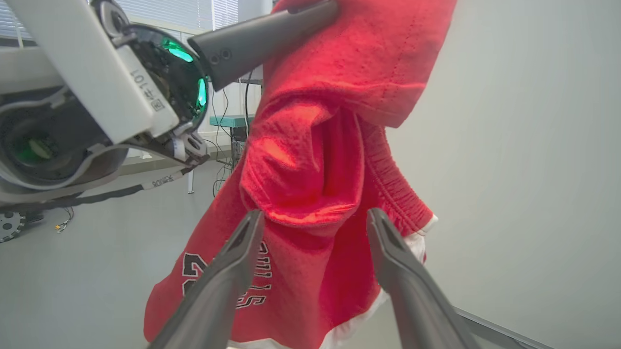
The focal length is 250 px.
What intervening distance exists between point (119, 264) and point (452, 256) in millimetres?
1129

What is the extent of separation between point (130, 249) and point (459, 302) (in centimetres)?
117.1

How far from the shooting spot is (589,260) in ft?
1.652

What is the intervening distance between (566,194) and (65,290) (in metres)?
1.408

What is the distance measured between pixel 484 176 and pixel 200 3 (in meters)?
3.388

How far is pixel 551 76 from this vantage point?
50.7cm

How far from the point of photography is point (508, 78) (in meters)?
0.551

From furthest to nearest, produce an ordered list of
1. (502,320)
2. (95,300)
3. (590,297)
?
(95,300) → (502,320) → (590,297)

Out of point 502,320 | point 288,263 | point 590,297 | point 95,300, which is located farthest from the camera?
point 95,300

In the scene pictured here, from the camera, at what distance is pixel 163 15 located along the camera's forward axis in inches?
102.56

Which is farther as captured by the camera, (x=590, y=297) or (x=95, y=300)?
(x=95, y=300)

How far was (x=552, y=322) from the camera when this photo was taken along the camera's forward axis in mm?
555

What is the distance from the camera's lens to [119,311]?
2.400 ft

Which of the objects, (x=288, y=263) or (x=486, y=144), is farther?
(x=486, y=144)

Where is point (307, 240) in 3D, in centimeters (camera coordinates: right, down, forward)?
(-0.2, 3.7, 13.8)

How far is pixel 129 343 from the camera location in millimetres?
641

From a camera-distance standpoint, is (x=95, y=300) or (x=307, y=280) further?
(x=95, y=300)

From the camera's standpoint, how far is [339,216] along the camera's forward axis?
133 millimetres

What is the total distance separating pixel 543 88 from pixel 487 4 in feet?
0.710

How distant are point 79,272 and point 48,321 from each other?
8.60 inches

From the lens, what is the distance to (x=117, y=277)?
33.50 inches

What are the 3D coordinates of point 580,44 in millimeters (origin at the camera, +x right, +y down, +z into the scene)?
(519, -252, 474)

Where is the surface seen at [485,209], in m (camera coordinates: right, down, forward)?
(0.432, 0.085, 0.613)
